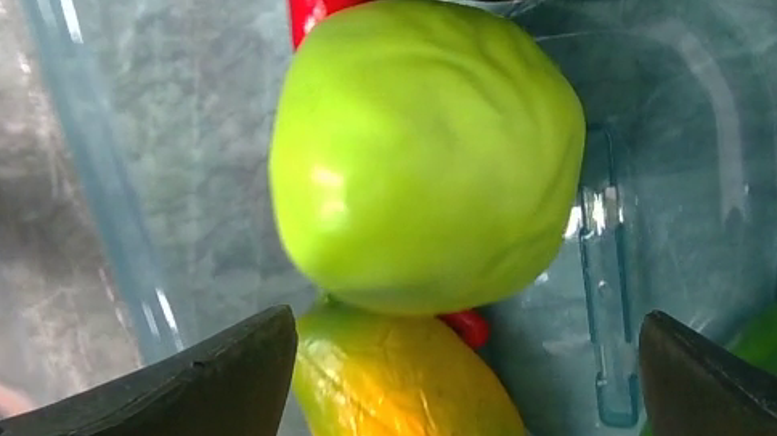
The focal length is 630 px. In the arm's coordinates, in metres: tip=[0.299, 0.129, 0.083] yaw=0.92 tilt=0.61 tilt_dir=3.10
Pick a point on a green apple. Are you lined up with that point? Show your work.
Green apple: at (431, 130)
Where the gripper would land if it went straight down: (472, 313)
Error right in the picture: about -0.002 m
Error up in the picture: about 0.047 m
Picture right, in the arm's axes = (cos(yaw), sin(yaw)) = (cos(0.92), sin(0.92)) = (0.606, 0.796)
Picture up, in the arm's axes = (-sin(yaw), cos(yaw)) = (-0.796, 0.606)
Move = error right * picture right + error up * picture up = -0.002 * (0.606, 0.796) + 0.047 * (-0.796, 0.606) = (-0.039, 0.027) m
Target = tip + move = (0.299, 0.129) + (-0.039, 0.027) = (0.260, 0.156) m
Length of the move = sqrt((-0.039)^2 + 0.027^2) = 0.047 m
Lined up (within 0.02 m)? 0.047 >= 0.02, so no
